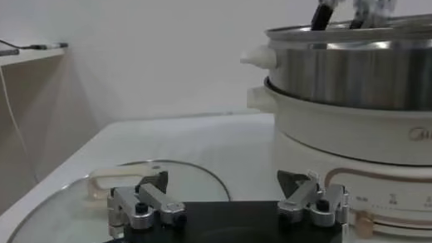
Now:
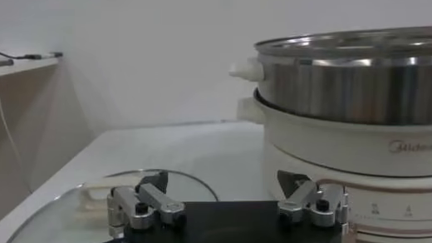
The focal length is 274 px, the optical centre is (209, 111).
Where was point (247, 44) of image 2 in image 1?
[258, 31]
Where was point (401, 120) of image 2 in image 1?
[421, 105]
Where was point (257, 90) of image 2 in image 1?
[268, 78]
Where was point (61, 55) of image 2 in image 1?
[67, 45]
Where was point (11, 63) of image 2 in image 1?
[16, 53]
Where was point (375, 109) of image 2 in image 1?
[396, 94]
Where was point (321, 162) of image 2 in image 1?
[336, 151]
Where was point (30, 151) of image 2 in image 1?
[36, 142]
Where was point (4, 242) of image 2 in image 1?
[12, 231]
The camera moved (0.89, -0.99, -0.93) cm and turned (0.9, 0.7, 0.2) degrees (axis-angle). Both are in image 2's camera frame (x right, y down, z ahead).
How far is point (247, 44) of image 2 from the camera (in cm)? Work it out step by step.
In image 1: (258, 31)
Lens distortion: small
Corrected for the turn = (258, 31) rotated by (-0.9, -0.7, -0.2) degrees = (254, 36)
Shift in y = 36 - 44 = -8 px, too small to triangulate
Depth by eye ≈ 67.5 cm
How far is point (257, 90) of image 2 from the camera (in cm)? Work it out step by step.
In image 1: (268, 78)
Lens distortion: small
Corrected for the turn = (268, 78) rotated by (-0.9, -0.7, -0.2) degrees = (264, 82)
Shift in y = 82 - 90 = -8 px, too small to triangulate
Depth by eye ≈ 40.4 cm
